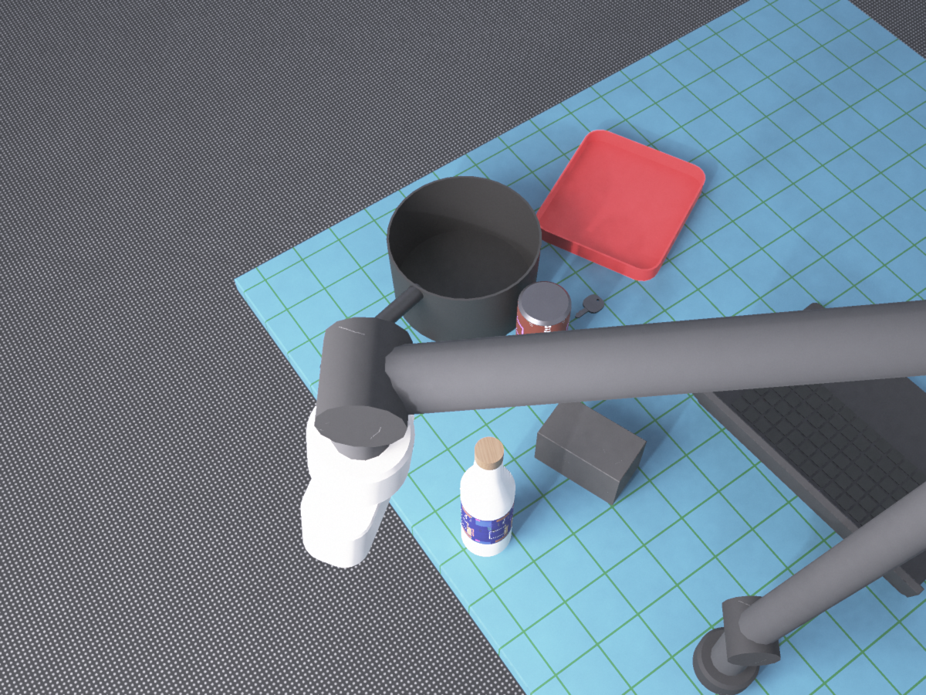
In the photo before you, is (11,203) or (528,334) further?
(11,203)

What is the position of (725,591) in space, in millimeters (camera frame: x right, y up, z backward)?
(306, -284, -1212)

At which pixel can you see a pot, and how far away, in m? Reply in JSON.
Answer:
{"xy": [461, 258], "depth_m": 1.455}

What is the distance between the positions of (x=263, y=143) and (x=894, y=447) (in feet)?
5.919

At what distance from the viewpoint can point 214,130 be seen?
8.673 ft

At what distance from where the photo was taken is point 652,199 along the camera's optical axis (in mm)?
1508

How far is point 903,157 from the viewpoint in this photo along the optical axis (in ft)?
5.085

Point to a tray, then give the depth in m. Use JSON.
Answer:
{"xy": [620, 205], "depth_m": 1.503}

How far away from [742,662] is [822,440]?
1.182ft

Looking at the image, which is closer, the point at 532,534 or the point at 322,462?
the point at 322,462

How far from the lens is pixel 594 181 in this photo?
5.007 ft

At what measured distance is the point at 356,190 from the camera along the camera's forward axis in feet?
8.336

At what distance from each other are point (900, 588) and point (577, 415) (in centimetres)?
40.5

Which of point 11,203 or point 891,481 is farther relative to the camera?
point 11,203

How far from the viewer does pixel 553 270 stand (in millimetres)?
1448

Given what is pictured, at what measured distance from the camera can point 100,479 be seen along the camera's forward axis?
215.1cm

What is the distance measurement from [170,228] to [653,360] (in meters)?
2.109

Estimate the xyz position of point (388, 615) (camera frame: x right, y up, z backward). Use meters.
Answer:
(-0.143, -0.516, -2.000)

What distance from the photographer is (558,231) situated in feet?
4.853
